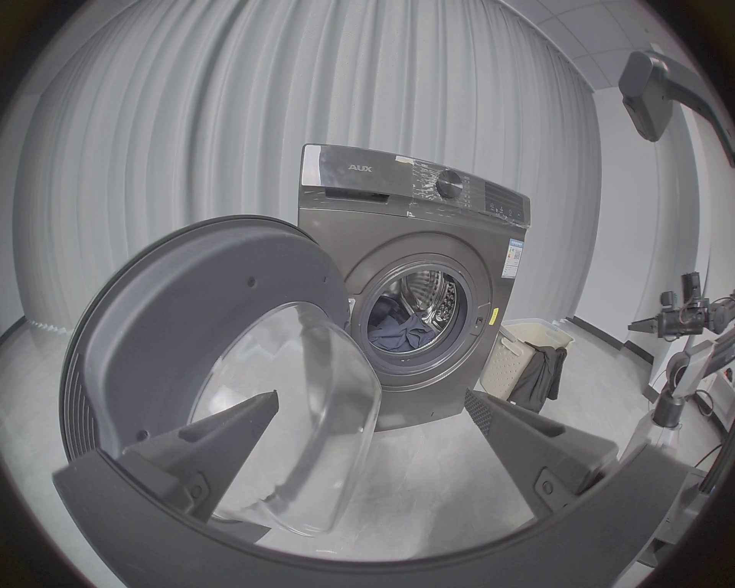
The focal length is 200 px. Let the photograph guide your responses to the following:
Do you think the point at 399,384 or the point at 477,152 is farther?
the point at 477,152

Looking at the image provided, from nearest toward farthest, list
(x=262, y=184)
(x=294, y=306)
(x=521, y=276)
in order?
1. (x=294, y=306)
2. (x=262, y=184)
3. (x=521, y=276)

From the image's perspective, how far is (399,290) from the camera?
2.501ft

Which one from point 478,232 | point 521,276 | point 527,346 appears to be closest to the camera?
point 478,232

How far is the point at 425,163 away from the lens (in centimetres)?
35.4

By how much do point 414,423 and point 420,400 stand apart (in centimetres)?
13.4

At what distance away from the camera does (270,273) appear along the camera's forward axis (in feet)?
0.537

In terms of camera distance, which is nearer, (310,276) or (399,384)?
(310,276)

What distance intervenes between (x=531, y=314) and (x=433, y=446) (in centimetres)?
149.7

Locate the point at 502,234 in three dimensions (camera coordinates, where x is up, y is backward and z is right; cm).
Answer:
(15.2, -43.8, 35.1)

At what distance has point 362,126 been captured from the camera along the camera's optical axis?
717 millimetres

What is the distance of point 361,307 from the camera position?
446 millimetres

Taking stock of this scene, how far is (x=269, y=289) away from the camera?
16.8 cm

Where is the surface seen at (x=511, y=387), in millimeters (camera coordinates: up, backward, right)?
(-402, -674, 615)

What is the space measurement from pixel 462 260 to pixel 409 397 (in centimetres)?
44.3

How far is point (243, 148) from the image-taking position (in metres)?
0.645

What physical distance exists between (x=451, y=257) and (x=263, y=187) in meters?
0.817

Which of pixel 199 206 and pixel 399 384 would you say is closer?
pixel 399 384

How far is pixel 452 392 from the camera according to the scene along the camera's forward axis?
0.626 metres

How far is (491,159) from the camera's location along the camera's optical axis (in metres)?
0.881

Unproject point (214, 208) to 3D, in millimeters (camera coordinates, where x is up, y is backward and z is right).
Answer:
(381, -716, -679)

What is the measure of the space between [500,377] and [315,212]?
964mm

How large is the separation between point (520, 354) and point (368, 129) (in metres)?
1.176
